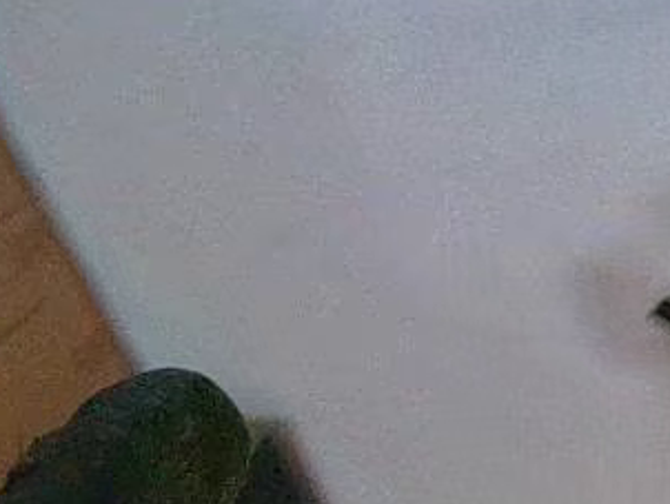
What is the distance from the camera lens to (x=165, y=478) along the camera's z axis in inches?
3.24

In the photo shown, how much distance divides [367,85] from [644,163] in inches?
5.12

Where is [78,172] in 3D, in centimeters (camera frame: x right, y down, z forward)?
(-14.5, -4.4, 54.8)

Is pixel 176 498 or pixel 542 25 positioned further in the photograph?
pixel 542 25

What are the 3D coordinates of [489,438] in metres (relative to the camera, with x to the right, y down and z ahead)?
(0.089, 0.108, 0.511)

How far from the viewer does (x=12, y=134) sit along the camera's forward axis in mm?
552

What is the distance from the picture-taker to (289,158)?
0.469 meters

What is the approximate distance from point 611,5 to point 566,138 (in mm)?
60

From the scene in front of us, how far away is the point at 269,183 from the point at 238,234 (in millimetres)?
45

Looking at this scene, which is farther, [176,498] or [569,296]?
[569,296]

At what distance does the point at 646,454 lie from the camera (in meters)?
0.459

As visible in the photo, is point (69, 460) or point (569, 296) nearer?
point (69, 460)

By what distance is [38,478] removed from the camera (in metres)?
0.077

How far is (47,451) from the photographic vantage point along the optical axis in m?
0.083

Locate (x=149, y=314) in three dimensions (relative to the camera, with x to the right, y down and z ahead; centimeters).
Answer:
(-11.5, 4.1, 58.8)

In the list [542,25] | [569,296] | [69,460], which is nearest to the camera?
[69,460]

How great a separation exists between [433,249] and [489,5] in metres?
0.127

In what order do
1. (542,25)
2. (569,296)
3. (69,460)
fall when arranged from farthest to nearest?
(569,296), (542,25), (69,460)

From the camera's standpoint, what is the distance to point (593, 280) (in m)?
0.420

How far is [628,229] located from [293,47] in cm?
17.4

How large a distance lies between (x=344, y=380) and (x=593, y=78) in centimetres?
24.7

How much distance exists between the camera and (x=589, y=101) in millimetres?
377

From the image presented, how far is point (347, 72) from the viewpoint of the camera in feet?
1.399
